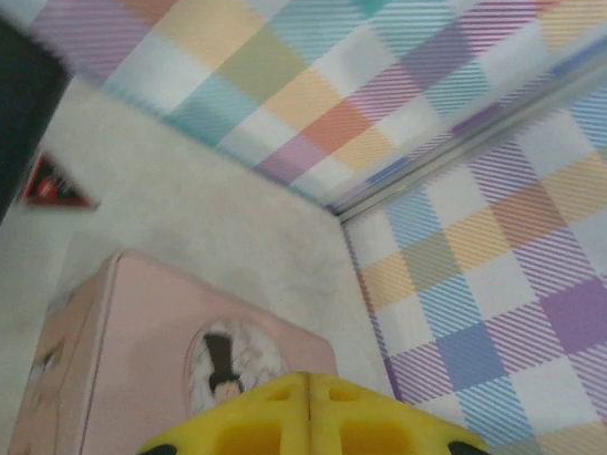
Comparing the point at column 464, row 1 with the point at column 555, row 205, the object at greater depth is the point at column 555, row 205.
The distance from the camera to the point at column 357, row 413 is 72 mm.
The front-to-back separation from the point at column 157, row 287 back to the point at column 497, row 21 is 286 mm.
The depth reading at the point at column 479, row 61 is 633 mm.
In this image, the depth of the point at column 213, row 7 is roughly 462 mm.
